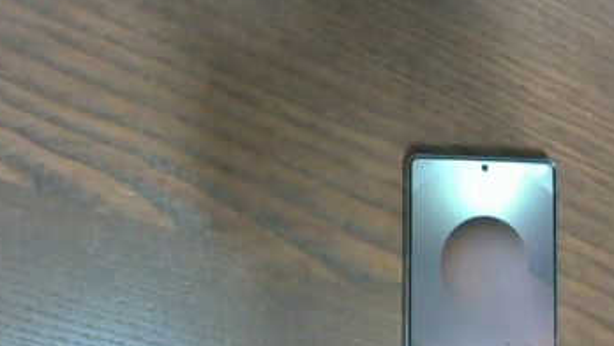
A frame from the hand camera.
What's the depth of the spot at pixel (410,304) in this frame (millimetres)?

260 millimetres.

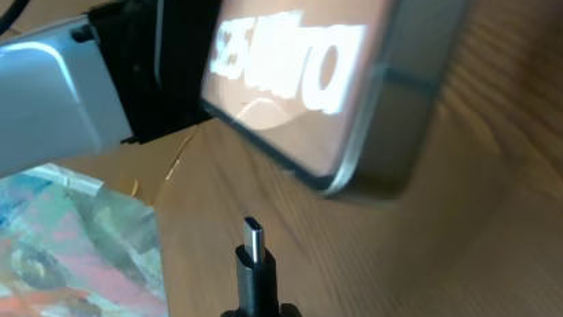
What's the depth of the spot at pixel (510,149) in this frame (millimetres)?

319 millimetres.

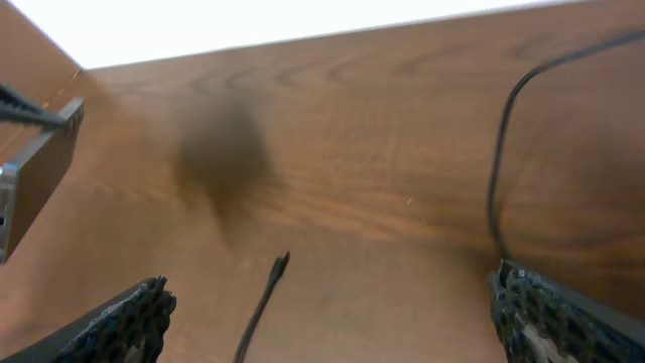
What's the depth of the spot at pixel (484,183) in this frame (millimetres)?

305 millimetres.

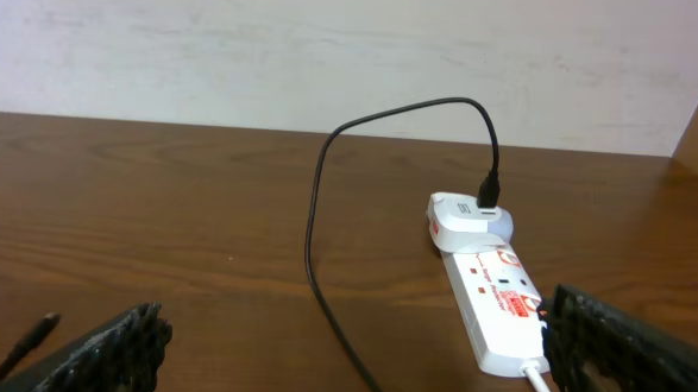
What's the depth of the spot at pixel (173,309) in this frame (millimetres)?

297 millimetres.

